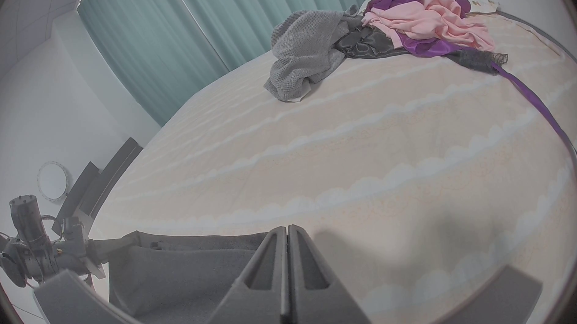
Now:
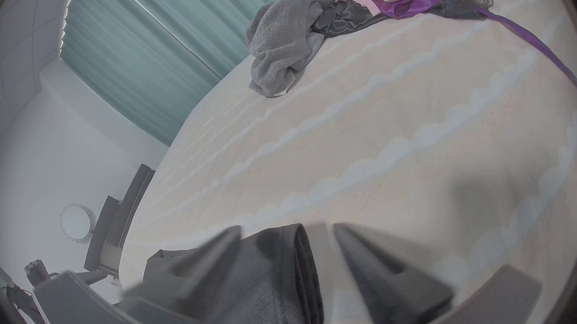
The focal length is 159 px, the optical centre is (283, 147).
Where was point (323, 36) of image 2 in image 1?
[344, 55]
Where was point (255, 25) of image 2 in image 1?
[283, 29]
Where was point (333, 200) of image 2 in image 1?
[339, 209]
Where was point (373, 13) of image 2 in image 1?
[395, 45]
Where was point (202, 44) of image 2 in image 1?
[219, 33]
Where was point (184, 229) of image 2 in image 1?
[171, 213]
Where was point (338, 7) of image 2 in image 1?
[364, 32]
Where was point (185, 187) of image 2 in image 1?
[176, 170]
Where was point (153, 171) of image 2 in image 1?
[140, 147]
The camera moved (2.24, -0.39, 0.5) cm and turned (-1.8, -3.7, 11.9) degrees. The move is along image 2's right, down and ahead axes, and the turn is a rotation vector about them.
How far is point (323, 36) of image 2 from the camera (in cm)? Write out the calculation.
In image 1: (344, 55)
Lens distortion: too large to triangulate
Estimated depth ≈ 28.1 cm
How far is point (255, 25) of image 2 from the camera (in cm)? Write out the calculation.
In image 1: (283, 29)
Lens distortion: too large to triangulate
Estimated depth ≈ 26.8 cm
